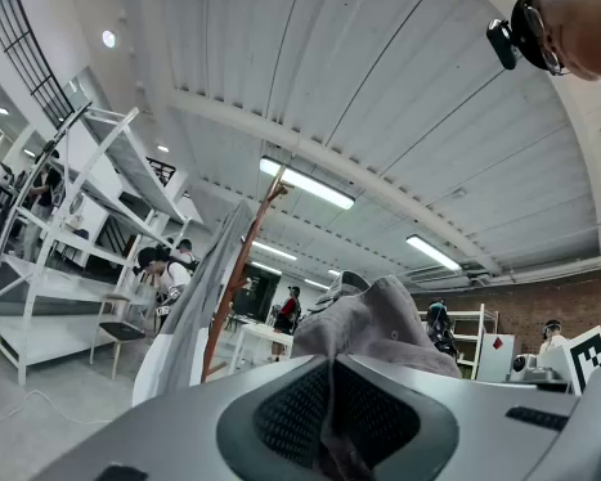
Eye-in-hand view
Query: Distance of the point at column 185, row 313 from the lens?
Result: about 21.1 inches
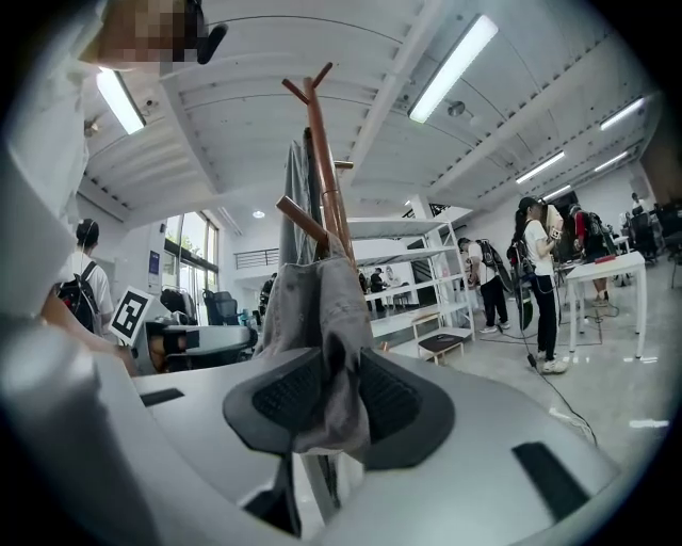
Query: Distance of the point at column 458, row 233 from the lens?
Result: about 191.8 inches
